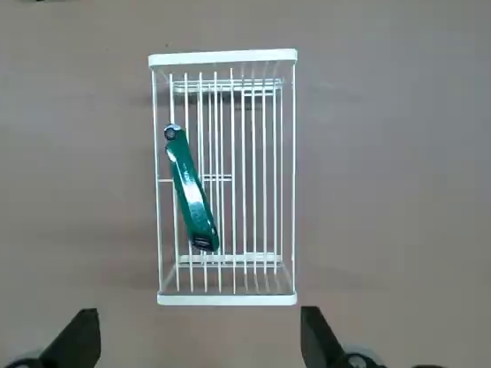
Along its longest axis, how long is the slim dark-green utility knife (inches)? 6.6
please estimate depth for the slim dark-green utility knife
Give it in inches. 16.6
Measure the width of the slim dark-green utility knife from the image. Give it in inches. 1.2
